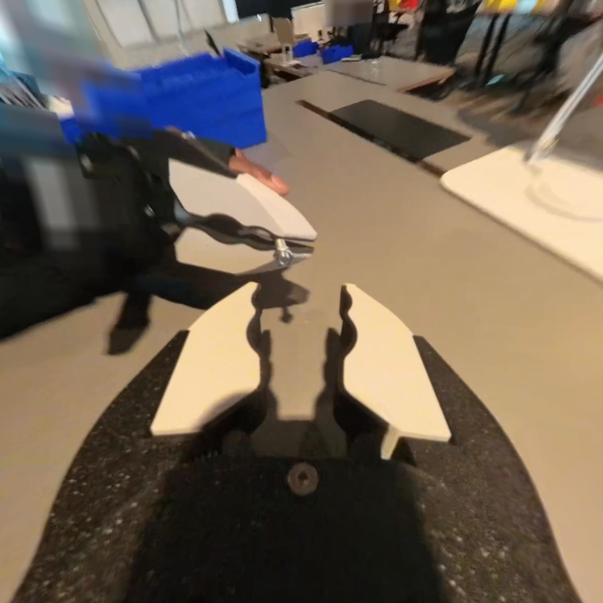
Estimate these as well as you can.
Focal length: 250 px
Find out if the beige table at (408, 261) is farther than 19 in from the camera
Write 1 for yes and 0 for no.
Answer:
0
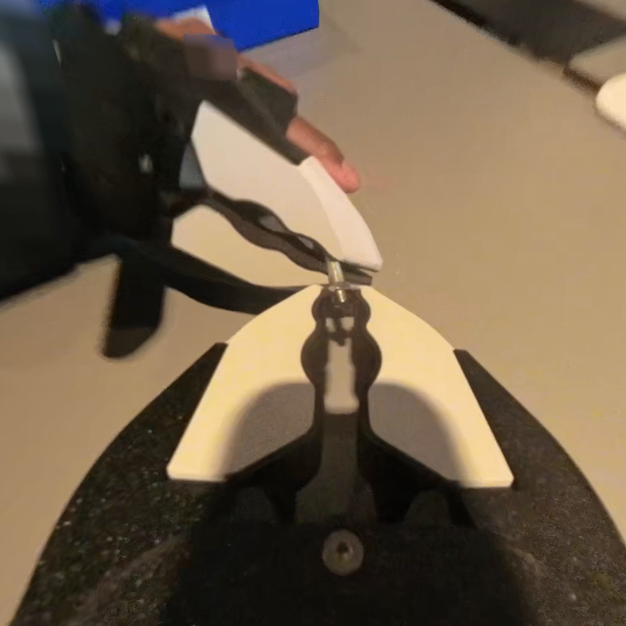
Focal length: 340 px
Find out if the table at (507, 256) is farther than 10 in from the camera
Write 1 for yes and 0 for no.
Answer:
0
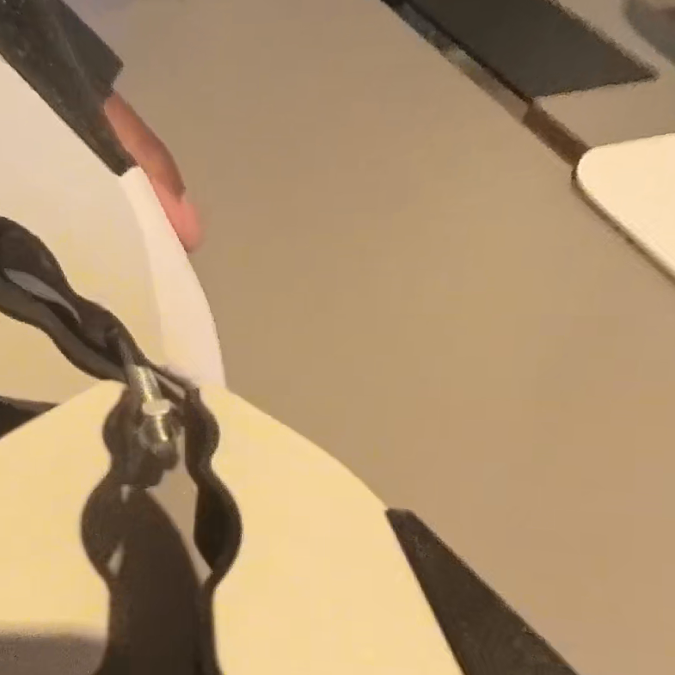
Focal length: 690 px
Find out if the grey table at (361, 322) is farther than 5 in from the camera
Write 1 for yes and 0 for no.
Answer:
1
